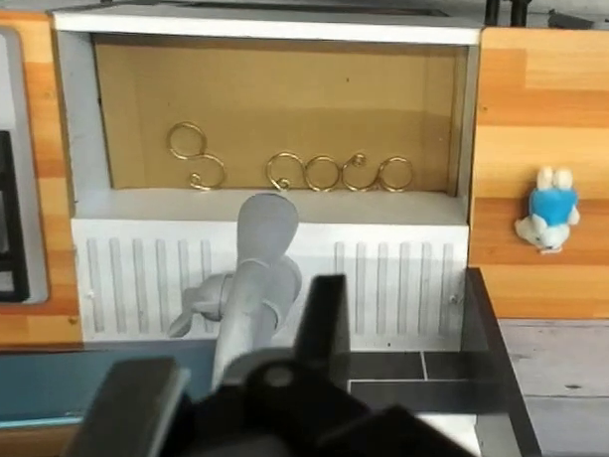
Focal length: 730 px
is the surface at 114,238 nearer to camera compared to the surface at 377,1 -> yes
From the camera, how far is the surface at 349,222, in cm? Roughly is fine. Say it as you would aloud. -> sixty-two centimetres
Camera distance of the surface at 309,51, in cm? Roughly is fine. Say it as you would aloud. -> sixty-four centimetres
